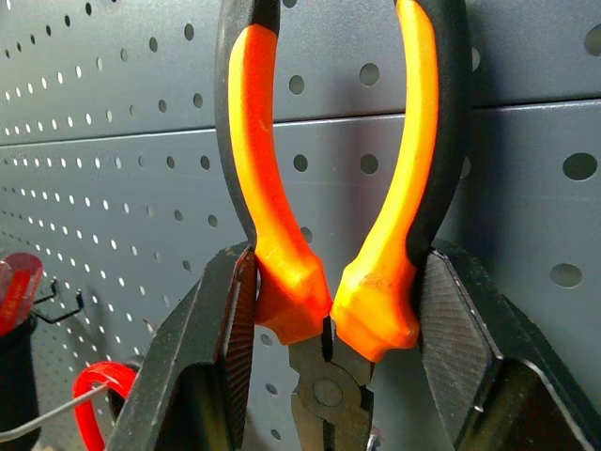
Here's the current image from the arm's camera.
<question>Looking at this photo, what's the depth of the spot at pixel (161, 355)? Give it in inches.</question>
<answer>2.5 in</answer>
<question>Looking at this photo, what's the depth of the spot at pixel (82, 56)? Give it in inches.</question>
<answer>8.0 in</answer>
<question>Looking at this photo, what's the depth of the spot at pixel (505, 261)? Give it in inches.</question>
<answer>4.2 in</answer>
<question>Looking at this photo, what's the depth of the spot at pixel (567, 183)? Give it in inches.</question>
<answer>3.7 in</answer>
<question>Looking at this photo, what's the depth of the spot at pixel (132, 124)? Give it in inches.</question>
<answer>7.6 in</answer>
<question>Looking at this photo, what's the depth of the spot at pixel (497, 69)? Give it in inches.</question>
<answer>3.7 in</answer>
